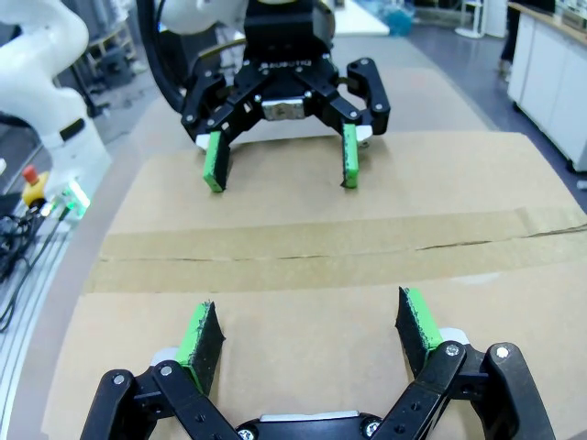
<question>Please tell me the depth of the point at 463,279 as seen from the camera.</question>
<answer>Roughly 155 millimetres.</answer>
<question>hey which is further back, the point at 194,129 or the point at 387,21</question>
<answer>The farther one is the point at 387,21.</answer>
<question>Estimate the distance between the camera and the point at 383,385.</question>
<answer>About 125 millimetres.</answer>
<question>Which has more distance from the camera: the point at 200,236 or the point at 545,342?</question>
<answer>The point at 200,236 sits farther back.</answer>
